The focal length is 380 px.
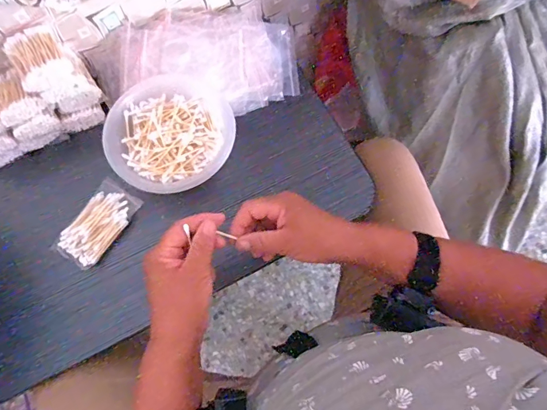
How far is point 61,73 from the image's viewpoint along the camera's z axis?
18.90 inches

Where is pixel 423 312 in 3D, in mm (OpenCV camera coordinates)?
(147, 106, 375)

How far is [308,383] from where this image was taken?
1.091ft

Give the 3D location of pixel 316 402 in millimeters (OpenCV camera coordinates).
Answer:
(34, 155, 299)

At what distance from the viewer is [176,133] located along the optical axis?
0.501 m

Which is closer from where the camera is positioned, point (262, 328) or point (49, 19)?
point (49, 19)

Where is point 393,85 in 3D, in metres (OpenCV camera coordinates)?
(0.207, -0.208, 0.663)

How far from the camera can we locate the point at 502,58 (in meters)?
0.518

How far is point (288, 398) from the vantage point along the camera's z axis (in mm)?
327

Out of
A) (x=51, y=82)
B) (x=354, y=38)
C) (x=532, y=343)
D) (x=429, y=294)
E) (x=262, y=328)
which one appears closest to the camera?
(x=532, y=343)

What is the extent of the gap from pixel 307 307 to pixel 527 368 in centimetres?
73.2

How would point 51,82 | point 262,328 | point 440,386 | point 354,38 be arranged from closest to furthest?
point 440,386
point 51,82
point 354,38
point 262,328

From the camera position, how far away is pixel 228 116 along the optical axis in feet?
1.689

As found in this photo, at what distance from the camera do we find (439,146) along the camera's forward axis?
67.0 centimetres

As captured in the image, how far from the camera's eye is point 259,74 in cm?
57.1

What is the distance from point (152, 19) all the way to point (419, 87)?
0.423 metres

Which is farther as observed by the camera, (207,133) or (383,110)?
(383,110)

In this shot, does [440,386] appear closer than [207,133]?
Yes

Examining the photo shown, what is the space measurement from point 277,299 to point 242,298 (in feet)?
0.290

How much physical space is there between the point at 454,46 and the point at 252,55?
284mm

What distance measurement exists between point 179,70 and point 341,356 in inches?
16.92

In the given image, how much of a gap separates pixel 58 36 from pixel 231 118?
0.828 feet

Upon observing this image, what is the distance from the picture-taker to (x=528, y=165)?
62.0 cm
